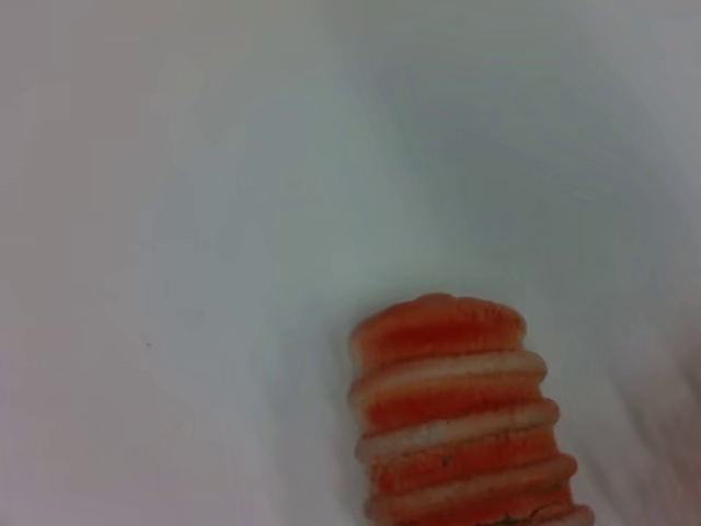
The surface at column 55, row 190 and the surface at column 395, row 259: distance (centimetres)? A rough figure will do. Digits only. 11
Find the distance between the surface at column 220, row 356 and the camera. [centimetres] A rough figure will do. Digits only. 21
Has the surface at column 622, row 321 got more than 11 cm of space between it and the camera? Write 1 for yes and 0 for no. 1
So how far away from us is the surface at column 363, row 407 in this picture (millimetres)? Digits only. 185
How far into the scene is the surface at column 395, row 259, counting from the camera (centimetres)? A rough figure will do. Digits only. 24
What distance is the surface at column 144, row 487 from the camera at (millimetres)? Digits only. 196
